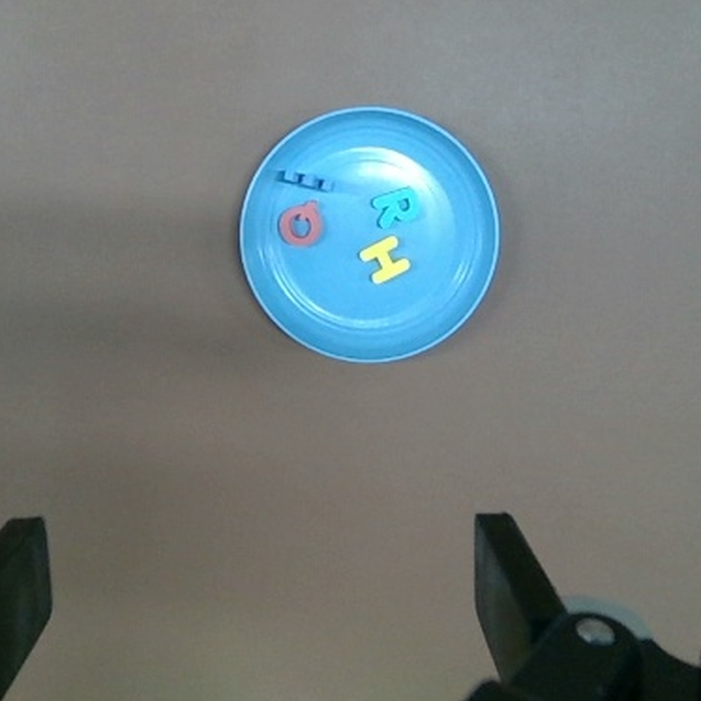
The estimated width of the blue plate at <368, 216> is 20 cm.
